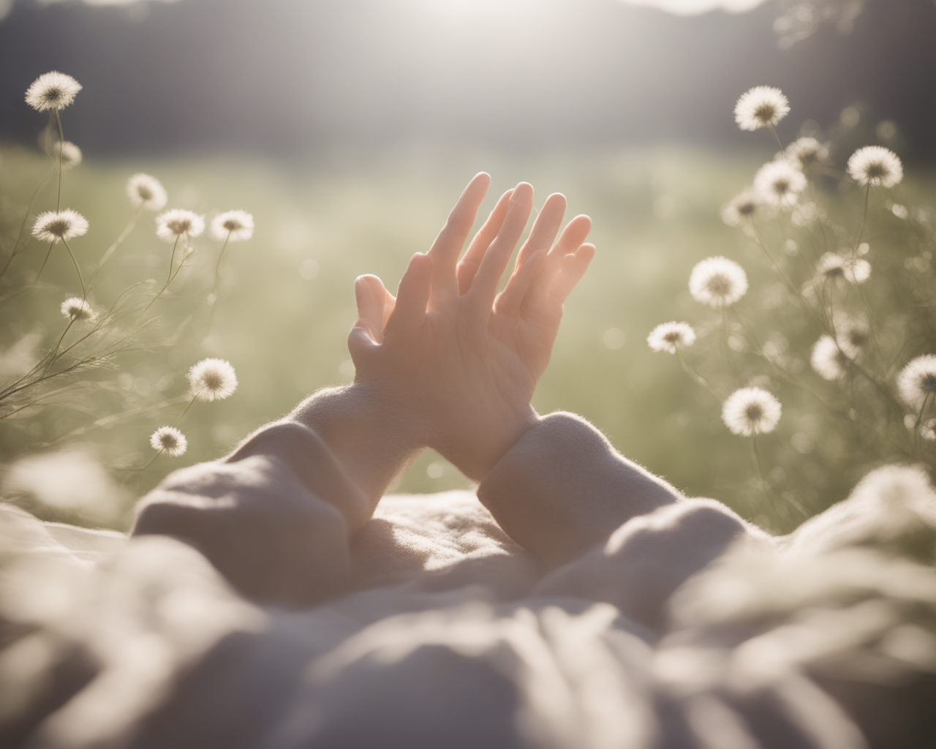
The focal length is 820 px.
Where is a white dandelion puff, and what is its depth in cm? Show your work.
Location: (718, 281)
Edges: (689, 281), (747, 281)
Span in the image = 747 - 689 = 58 px
Actual span ≈ 4.0 cm
Distance from the camera = focal length · actual span / span in the image = 820 · 4.0 / 58 = 56.6 cm
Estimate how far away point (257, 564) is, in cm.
34.4
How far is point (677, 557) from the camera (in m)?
0.35
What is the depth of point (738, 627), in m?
0.30
